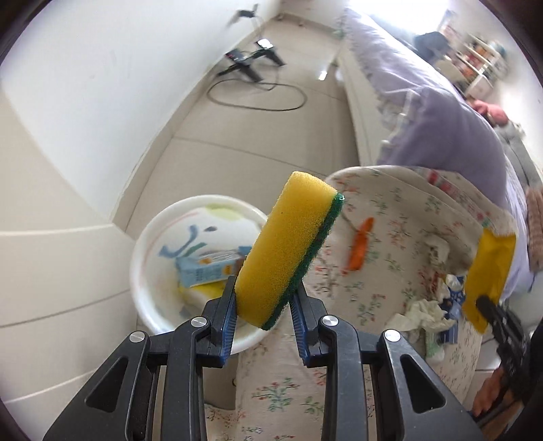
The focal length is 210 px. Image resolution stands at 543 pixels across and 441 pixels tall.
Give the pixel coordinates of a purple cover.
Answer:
[441,129]

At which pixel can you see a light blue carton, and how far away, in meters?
(207, 268), 0.307 meters

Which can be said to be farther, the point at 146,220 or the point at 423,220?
the point at 146,220

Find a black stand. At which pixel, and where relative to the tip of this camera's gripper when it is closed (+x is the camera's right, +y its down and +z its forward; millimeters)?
(249, 71), offset (-76, -763, 629)

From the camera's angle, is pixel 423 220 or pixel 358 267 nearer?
pixel 358 267

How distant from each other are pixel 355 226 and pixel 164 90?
605mm

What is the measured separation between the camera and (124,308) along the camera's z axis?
0.35 meters

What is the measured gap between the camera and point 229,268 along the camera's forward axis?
325 millimetres

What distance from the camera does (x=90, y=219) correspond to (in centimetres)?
21.9

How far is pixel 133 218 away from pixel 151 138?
23.6 centimetres

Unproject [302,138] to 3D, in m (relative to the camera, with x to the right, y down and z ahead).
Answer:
(0.140, -0.344, 0.734)

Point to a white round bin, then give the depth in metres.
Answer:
[143, 271], 0.213 metres

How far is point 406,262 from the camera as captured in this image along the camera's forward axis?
0.855ft

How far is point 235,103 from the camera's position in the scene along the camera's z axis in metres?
0.73

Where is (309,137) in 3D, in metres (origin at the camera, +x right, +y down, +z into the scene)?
(0.168, -0.355, 0.744)

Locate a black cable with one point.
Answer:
(258, 98)

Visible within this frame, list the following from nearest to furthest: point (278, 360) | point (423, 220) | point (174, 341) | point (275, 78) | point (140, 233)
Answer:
1. point (174, 341)
2. point (278, 360)
3. point (423, 220)
4. point (140, 233)
5. point (275, 78)

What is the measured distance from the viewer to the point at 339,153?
0.75m

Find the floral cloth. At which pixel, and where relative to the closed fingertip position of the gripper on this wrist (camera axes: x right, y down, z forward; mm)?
(373, 295), offset (137, 51, 100)

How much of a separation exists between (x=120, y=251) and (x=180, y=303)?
0.552 feet

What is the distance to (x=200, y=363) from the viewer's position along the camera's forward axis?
0.06 m

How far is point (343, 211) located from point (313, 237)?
0.19m

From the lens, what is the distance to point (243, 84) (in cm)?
79.5
